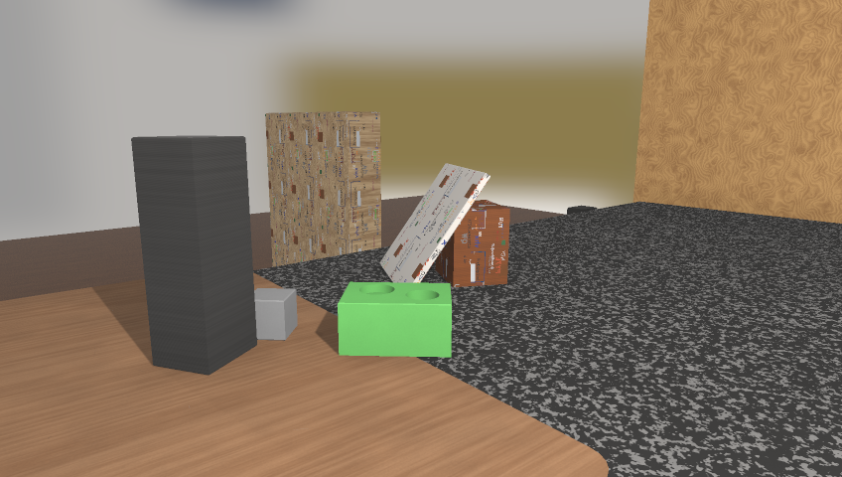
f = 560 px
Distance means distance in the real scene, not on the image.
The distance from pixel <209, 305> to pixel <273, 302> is 51 mm.
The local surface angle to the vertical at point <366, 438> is 90°.
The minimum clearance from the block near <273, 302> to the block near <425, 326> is 34 mm.
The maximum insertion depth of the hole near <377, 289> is 5 mm.
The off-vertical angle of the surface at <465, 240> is 0°.
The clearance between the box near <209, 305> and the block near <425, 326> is 49 mm.
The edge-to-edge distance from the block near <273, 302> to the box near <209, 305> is 6 mm.
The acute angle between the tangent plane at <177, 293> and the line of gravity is 0°.
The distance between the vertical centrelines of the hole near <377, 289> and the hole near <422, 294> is 29 mm.
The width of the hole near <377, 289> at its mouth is 21 mm.
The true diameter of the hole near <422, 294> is 19 mm.
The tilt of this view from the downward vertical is 78°.
